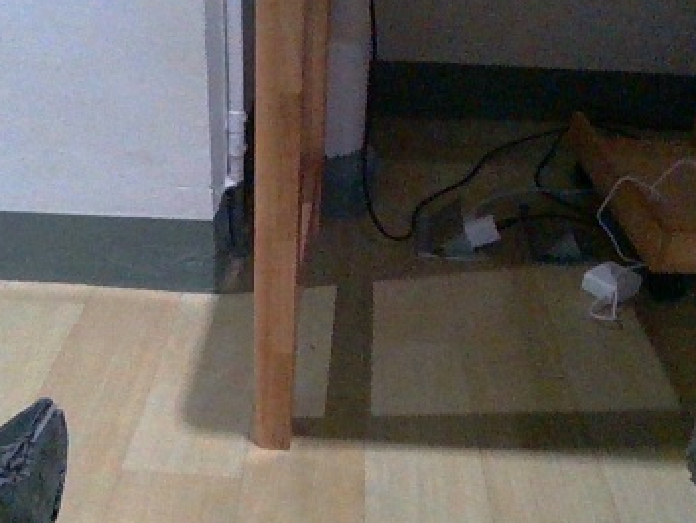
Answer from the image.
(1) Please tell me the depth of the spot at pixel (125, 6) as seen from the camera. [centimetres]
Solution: roughly 96.9 centimetres
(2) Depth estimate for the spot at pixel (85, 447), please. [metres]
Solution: roughly 0.783 metres
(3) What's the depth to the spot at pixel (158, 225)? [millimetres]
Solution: roughly 1136 millimetres
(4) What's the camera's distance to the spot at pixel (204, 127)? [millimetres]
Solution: roughly 1075 millimetres
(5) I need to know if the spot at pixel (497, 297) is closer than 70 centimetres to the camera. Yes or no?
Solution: no
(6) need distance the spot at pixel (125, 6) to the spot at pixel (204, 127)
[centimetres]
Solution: roughly 18.8 centimetres
